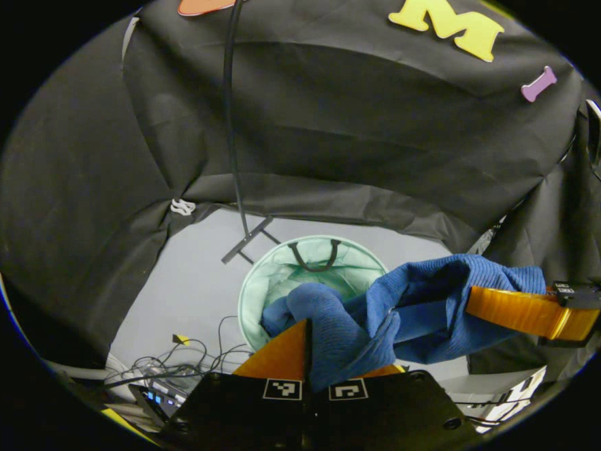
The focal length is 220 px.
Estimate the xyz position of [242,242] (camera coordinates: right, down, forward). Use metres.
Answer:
(-0.274, 0.088, 1.001)

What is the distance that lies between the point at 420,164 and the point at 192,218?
1.09 metres

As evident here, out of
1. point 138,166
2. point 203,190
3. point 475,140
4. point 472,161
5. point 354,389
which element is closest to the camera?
point 354,389

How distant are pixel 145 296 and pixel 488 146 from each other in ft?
5.10

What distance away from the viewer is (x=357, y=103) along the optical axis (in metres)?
0.51

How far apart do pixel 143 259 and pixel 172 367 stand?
612mm

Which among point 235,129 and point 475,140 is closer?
point 475,140

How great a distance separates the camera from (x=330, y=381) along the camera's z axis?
6.9cm

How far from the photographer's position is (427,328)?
4.99 inches

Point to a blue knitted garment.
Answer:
(413, 305)

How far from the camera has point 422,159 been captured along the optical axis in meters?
0.62

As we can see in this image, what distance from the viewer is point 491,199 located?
2.083 feet

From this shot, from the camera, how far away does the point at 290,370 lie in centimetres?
8.0

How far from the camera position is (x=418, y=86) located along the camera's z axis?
399 millimetres

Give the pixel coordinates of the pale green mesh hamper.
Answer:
(290,263)

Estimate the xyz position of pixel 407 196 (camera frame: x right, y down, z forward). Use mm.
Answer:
(451, -142, 837)

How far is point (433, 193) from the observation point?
29.06 inches

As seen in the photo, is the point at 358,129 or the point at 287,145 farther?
the point at 287,145

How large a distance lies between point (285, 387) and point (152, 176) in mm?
1024
